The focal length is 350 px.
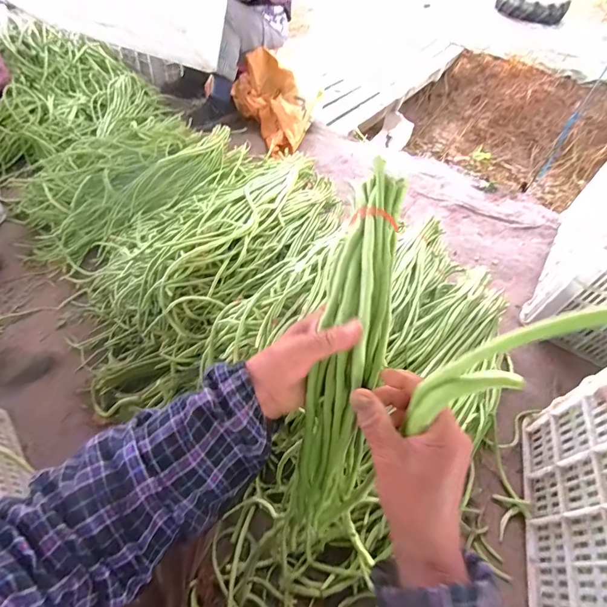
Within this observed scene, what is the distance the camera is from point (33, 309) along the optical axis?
0.910m

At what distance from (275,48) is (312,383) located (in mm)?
1520

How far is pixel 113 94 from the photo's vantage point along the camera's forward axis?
4.518ft

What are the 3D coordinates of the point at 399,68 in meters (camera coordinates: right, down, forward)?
(0.580, -1.422, 2.129)

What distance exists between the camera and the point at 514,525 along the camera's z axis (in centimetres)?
67.1

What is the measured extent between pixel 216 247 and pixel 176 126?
30.01 inches

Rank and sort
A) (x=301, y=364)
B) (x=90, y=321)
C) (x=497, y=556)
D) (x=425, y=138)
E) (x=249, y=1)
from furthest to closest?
(x=425, y=138), (x=249, y=1), (x=90, y=321), (x=497, y=556), (x=301, y=364)

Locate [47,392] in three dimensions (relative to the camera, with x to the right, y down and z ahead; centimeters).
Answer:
(-58.6, 20.4, 80.5)

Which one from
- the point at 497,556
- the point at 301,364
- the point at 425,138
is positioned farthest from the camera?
the point at 425,138

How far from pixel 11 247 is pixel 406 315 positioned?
110.8cm

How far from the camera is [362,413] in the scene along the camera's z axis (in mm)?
269

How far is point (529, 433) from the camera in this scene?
2.462ft

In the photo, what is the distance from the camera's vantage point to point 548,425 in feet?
2.285

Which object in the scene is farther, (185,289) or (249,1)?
(249,1)

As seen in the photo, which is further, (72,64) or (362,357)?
(72,64)

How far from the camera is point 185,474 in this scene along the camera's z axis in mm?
270

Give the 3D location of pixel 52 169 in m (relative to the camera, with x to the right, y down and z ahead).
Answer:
(-0.717, -0.382, 1.003)

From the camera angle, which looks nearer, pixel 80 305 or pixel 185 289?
pixel 185 289

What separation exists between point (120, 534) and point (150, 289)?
553 millimetres

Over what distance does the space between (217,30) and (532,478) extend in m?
1.470

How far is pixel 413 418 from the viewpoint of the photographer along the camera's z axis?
0.257 meters

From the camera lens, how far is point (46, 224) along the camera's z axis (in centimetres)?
102.7

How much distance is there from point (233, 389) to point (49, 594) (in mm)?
165
